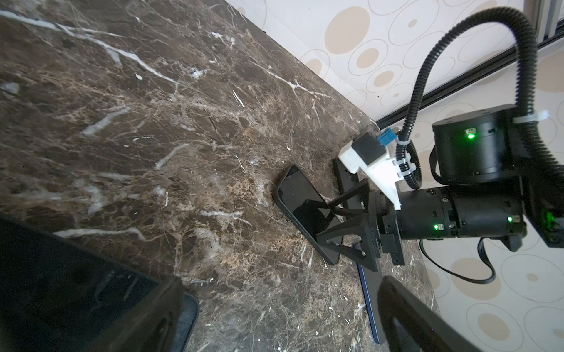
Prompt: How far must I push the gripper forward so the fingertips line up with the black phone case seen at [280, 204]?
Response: Looking down the gripper's axis, the fingertips are behind the black phone case seen at [280, 204] by 16.0 centimetres.

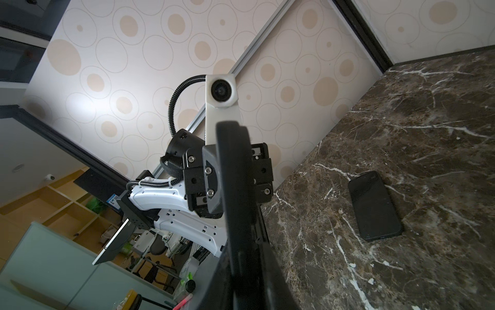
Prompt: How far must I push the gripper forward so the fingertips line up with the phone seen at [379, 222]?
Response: Looking down the gripper's axis, the fingertips are behind the phone seen at [379, 222] by 18.5 centimetres.

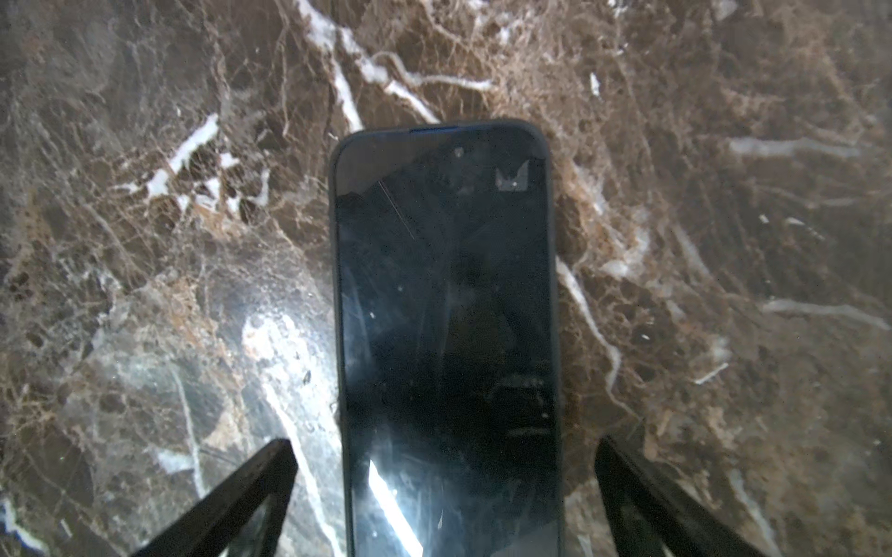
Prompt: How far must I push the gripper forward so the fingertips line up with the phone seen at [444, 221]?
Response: Looking down the gripper's axis, the fingertips are behind the phone seen at [444, 221] by 3.8 centimetres.

